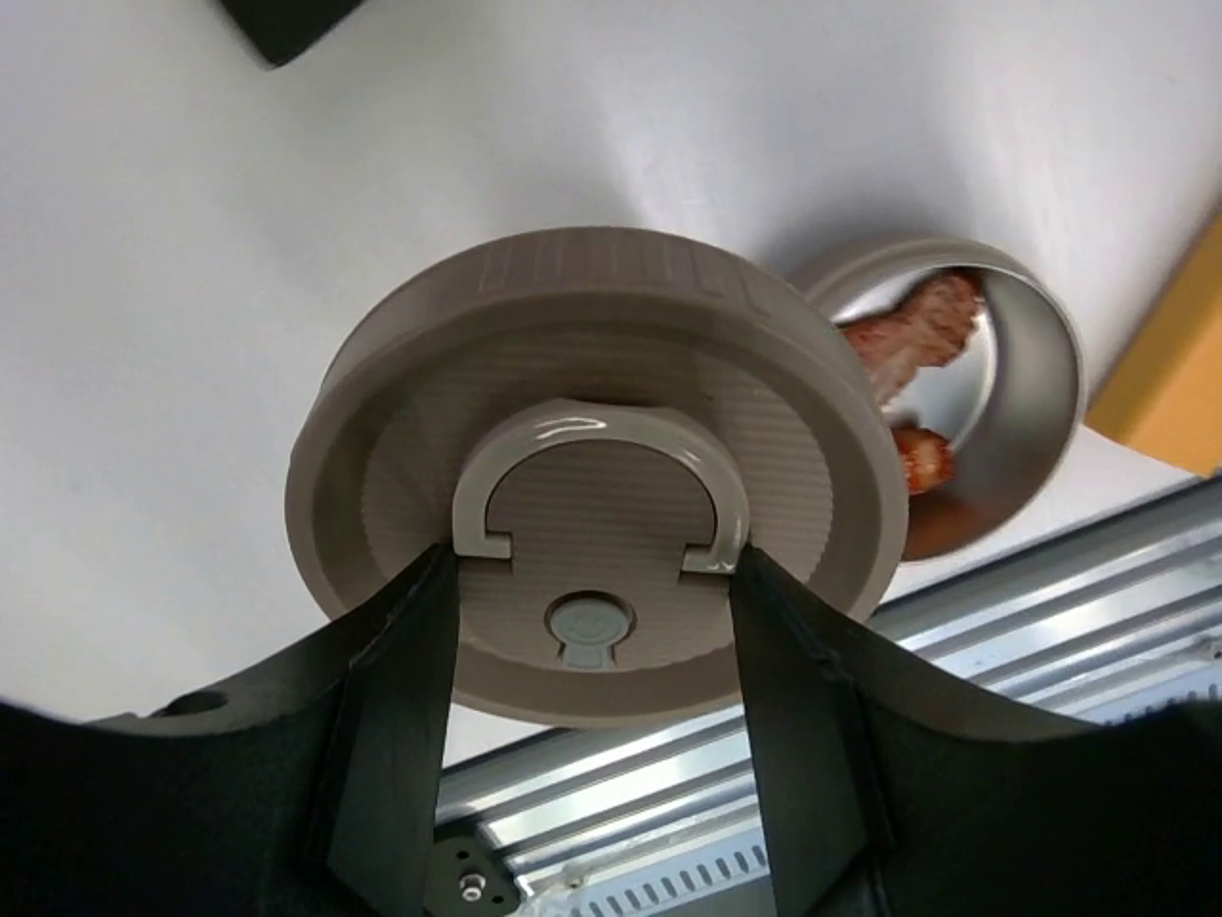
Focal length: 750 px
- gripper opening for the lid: 0.107 m.
